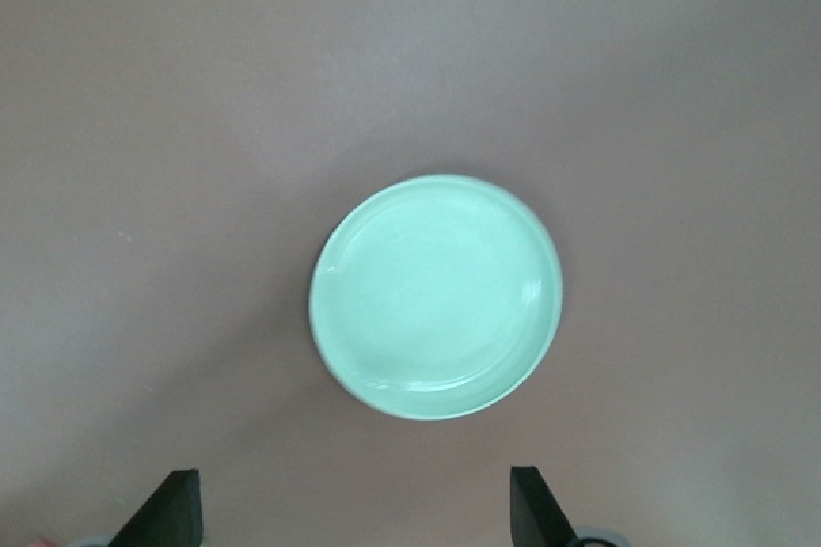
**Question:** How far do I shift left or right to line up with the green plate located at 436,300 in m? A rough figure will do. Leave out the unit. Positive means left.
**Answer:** -0.05

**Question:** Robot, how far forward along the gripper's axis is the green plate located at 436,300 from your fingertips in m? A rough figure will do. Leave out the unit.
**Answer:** 0.27

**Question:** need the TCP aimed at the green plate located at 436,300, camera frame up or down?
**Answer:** up

